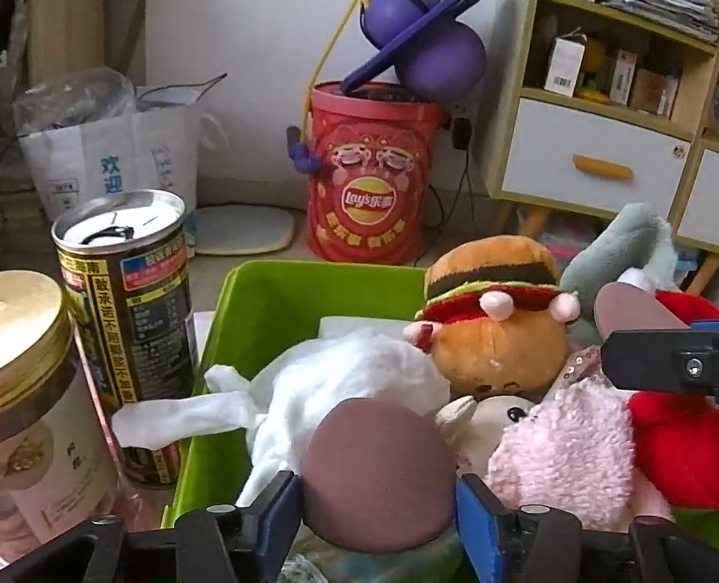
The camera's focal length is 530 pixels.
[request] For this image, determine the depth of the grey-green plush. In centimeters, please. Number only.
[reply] 25.8
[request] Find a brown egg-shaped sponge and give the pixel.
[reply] <375, 478>
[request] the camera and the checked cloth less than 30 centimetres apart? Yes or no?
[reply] Checked cloth not found
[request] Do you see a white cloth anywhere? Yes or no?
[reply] Yes
